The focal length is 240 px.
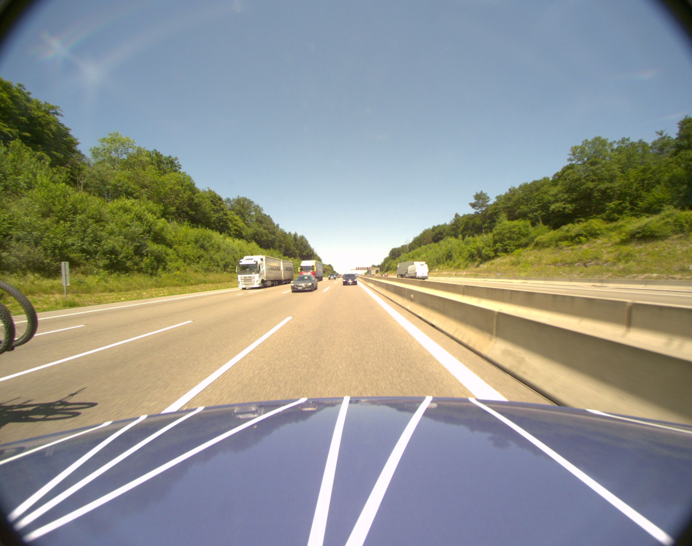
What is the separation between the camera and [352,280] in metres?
32.4

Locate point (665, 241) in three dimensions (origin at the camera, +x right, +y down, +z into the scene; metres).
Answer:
(35.53, -3.84, 27.11)

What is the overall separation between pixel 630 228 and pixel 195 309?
48655 mm

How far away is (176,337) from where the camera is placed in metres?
6.80

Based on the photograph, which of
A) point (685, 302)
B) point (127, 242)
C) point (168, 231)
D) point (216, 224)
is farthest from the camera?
point (216, 224)

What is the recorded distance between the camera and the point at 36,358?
2463 millimetres

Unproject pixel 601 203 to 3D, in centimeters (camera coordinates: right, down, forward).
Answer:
(5112, -1447, 4893)

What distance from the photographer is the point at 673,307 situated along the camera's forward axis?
34.3 feet

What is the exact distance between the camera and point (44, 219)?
65.2ft

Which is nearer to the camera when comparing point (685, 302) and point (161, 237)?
point (685, 302)

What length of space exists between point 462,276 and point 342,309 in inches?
1985

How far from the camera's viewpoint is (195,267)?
34.8 metres

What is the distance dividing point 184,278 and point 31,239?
508 inches

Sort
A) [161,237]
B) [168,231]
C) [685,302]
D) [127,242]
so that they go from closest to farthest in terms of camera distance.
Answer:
[685,302]
[127,242]
[161,237]
[168,231]

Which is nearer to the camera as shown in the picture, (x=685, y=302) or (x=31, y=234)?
(x=685, y=302)

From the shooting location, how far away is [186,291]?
89.3 feet

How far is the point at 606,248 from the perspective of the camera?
33097 millimetres

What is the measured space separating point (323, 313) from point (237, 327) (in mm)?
3291

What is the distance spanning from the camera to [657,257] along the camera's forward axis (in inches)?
1019

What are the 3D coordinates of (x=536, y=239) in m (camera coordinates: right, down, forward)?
(38.45, -7.45, 49.48)

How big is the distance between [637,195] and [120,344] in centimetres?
6981

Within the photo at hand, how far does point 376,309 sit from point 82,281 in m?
22.5
